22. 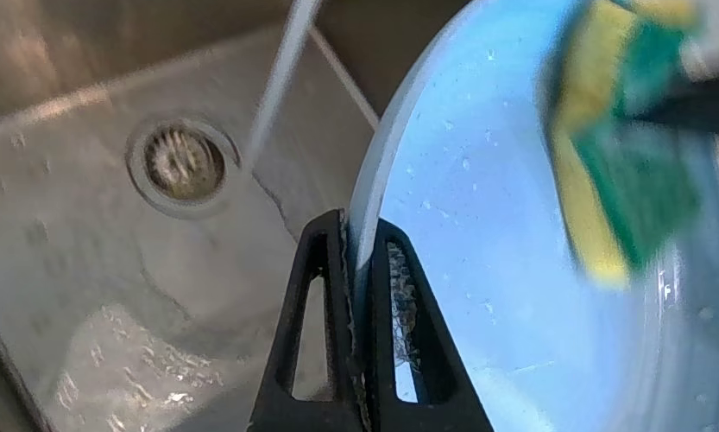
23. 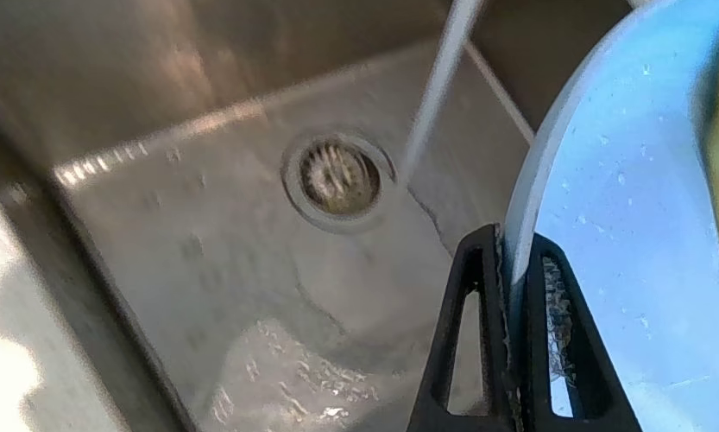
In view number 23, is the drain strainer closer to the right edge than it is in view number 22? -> yes
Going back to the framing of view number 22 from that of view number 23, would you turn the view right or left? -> right
